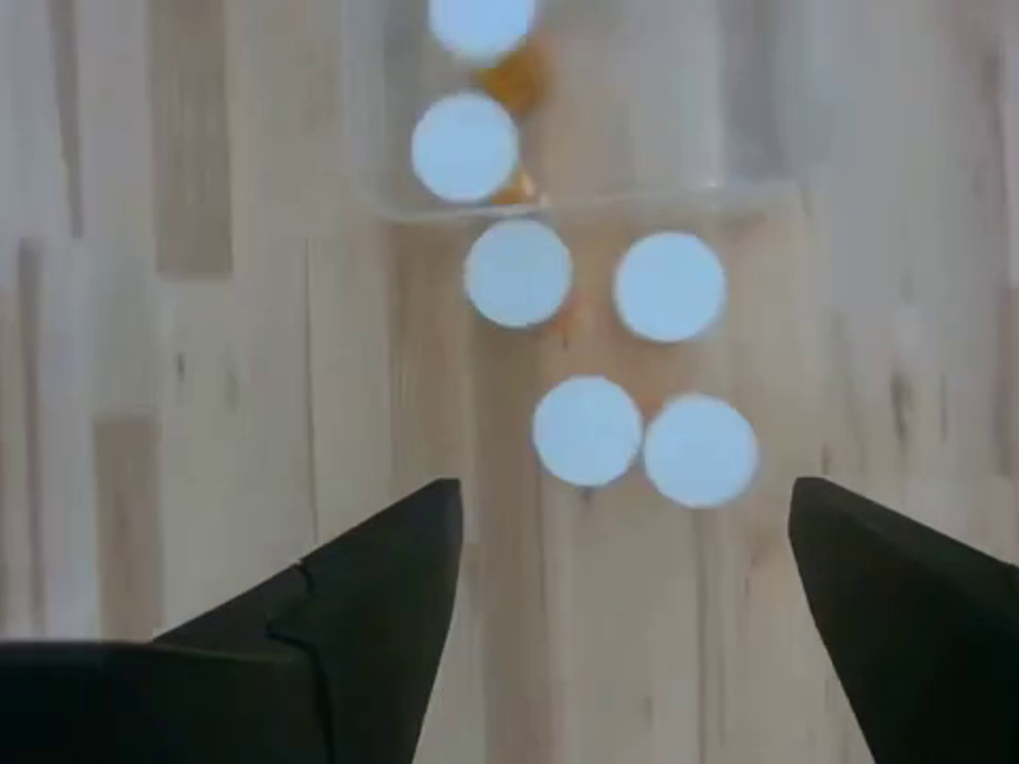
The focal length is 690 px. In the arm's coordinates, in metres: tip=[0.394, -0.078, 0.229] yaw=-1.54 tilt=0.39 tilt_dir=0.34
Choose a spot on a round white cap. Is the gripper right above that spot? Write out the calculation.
Round white cap: at (586, 421)
Spot straight below the gripper: (640, 436)
Gap right in the picture ~ -0.022 m
Gap up in the picture ~ 0.006 m
Picture right, in the arm's axes = (cos(yaw), sin(yaw)) = (cos(-1.54), sin(-1.54)) = (0.031, -1.000)
Picture up, in the arm's axes = (-sin(yaw), cos(yaw)) = (1.000, 0.031)
Move = gap right * picture right + gap up * picture up = -0.022 * (0.031, -1.000) + 0.006 * (1.000, 0.031) = (0.005, 0.022) m
Goal = tip + move = (0.394, -0.078) + (0.005, 0.022) = (0.399, -0.056) m
Length of the move = sqrt(0.005**2 + 0.022**2) = 0.023 m
Lined up (within 0.02 m)? 0.023 >= 0.02, so no
